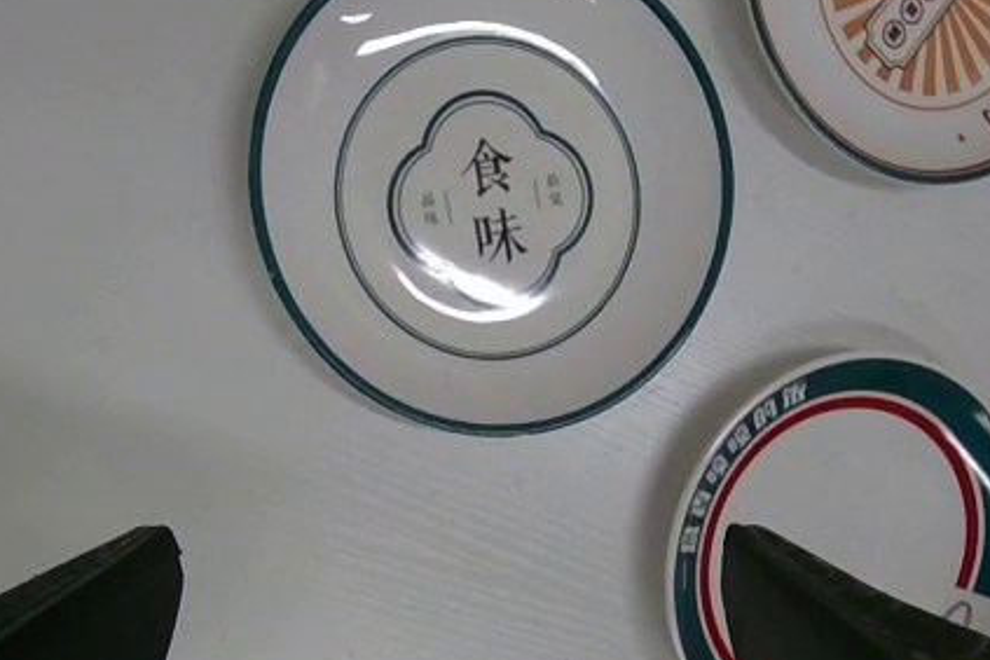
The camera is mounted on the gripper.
Query: Do you have the ringed plate in sight? Reply YES or NO.
Result: YES
Query: Locate a flower-outline plate with one point.
Result: (495, 176)
